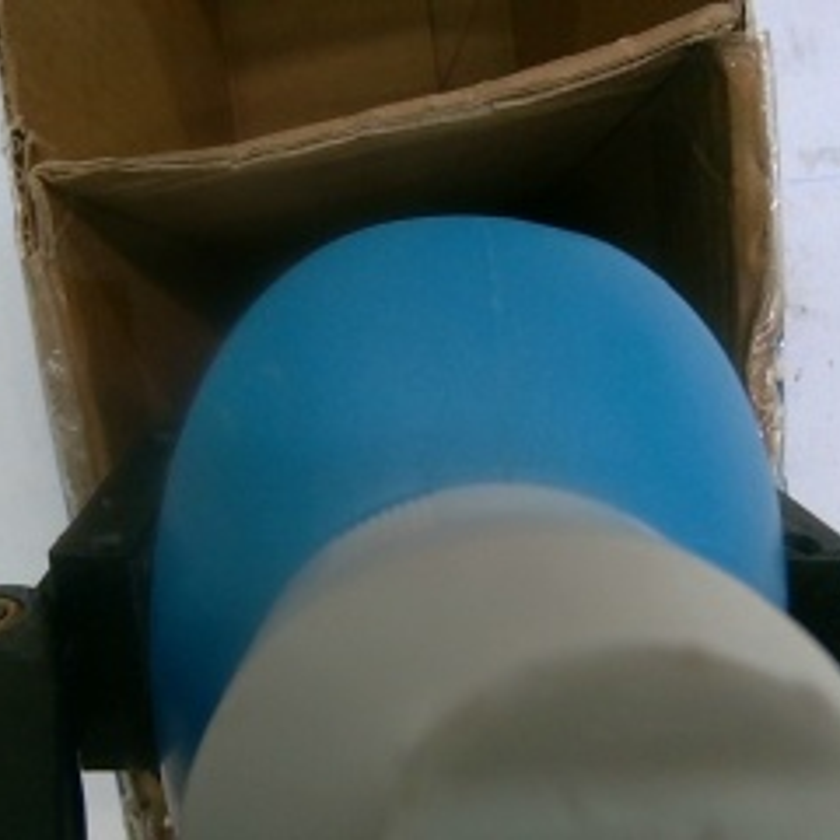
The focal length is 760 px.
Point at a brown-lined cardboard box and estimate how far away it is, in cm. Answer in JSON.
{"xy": [498, 131], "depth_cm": 11.1}
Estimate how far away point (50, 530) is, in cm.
29.0
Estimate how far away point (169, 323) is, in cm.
15.2
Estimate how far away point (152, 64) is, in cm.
17.2
